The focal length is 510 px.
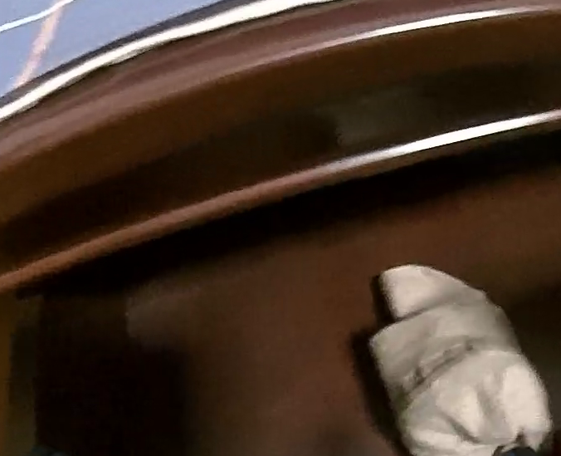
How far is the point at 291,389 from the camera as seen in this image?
0.205 m

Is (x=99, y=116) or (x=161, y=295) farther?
(x=161, y=295)

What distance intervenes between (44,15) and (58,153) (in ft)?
0.233

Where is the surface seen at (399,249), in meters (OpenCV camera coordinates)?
(0.057, 0.010, 0.239)

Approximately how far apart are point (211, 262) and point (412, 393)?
0.125m

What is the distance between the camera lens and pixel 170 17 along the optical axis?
0.118m

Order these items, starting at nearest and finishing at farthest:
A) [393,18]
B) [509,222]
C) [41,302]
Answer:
[393,18]
[41,302]
[509,222]

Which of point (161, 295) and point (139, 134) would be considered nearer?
point (139, 134)

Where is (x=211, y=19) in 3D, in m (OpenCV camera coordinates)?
(-0.016, -0.049, 0.112)

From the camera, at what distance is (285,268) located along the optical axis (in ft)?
0.806

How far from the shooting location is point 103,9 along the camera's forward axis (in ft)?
0.442

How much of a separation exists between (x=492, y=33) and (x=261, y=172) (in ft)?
0.223

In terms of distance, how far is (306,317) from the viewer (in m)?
0.226

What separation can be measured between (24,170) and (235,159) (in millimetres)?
53

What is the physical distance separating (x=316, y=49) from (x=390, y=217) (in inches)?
6.19

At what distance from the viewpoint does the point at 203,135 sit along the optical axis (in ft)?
0.384

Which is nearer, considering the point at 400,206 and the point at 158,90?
the point at 158,90

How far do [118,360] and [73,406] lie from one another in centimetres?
5.0

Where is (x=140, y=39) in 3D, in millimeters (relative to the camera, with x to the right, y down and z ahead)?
(-33, -46, 114)

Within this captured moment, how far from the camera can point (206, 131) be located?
11.6 cm

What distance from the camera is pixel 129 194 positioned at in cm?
12.8

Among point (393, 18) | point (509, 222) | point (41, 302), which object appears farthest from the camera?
point (509, 222)

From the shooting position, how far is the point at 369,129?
126mm
